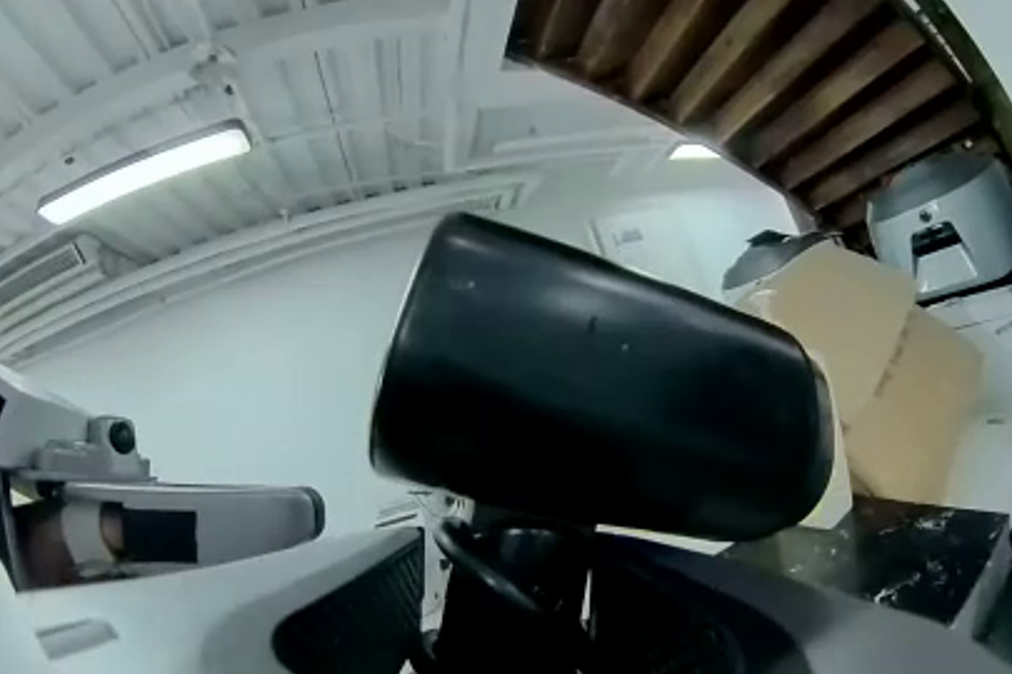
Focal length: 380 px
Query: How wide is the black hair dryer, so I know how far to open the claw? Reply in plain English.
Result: Best guess: 0.057 metres.
